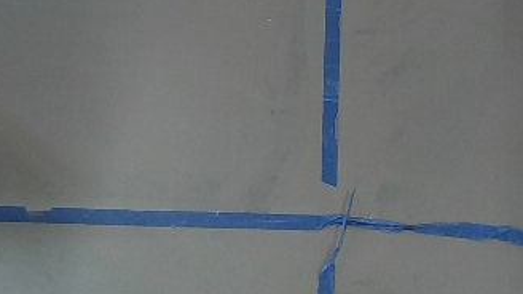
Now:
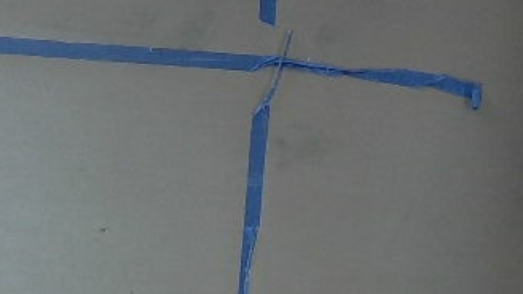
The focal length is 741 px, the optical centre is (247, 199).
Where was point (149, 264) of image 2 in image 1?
out of view
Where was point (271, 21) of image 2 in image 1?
[333, 182]
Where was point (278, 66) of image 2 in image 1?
[342, 225]
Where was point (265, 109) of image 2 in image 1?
[331, 267]
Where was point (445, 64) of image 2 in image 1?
[507, 216]
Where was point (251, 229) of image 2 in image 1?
out of view
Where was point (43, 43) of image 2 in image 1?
[114, 213]
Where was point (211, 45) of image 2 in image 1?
[275, 207]
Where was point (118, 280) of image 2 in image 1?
out of view
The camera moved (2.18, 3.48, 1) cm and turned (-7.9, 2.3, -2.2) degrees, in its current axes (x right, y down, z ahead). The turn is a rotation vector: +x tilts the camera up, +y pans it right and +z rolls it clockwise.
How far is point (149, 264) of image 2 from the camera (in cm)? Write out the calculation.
Match in image 1: out of view, so can't triangulate
Depth ~ 46.7 cm
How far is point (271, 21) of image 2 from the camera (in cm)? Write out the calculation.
Match in image 1: (333, 182)
Lens distortion: small
Corrected for the turn = (333, 182) rotated by (7.9, -2.3, 2.2) degrees = (306, 82)
Shift in y = 82 - 21 = 61 px
Pixels from centre = 82 - 199 = -117 px
Depth = (focal length * move down - pixels from centre * move ahead) / shift = (741 * 3.48 - (-117) * 1) / 61 = (2578.68 - (-117)) / 61 = 2695.68 / 61 = 44.2 cm
